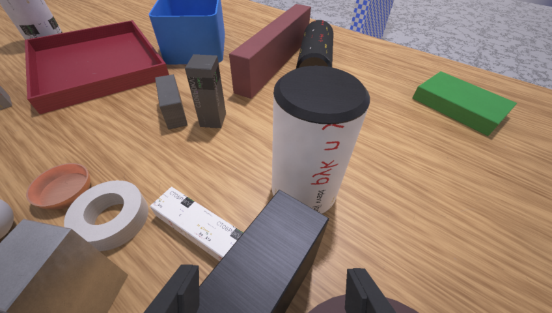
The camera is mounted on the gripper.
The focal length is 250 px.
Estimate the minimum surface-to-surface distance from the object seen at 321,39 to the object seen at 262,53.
approximately 0.5 centimeters
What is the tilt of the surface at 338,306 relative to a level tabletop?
approximately 0 deg
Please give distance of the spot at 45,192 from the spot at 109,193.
approximately 7.5 centimeters
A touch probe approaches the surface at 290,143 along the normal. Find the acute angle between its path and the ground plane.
approximately 0 deg
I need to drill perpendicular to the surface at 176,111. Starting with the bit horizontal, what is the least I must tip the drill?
approximately 0 deg
